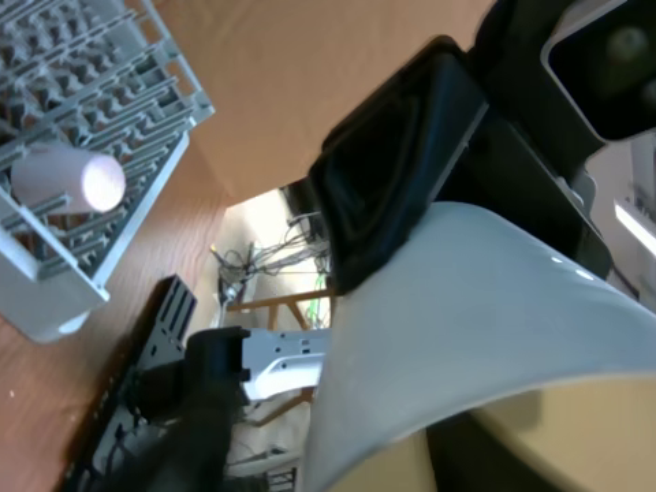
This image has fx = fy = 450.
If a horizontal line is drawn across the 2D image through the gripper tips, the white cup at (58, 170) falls above it.
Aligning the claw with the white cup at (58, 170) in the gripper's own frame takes 26 centimeters left and 5 centimeters down.
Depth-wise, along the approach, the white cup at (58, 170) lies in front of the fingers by 35 centimeters.
